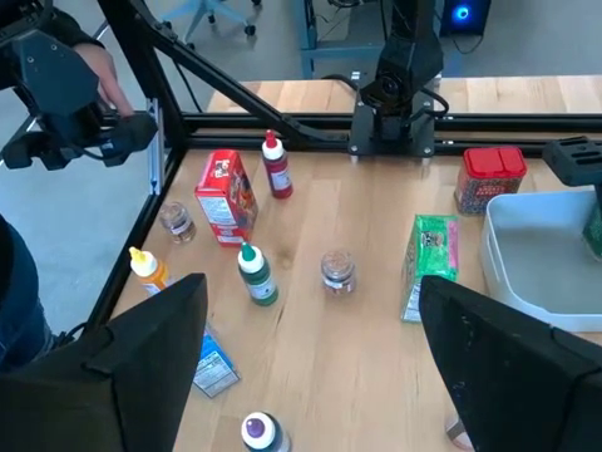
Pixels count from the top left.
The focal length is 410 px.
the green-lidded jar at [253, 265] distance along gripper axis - 312 mm
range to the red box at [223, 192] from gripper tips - 389 mm
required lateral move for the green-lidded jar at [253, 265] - Left
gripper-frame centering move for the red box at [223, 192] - 77 mm left / 81 mm down
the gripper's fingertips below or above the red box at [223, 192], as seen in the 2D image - Below
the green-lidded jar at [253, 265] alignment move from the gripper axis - 39 mm left / 146 mm down
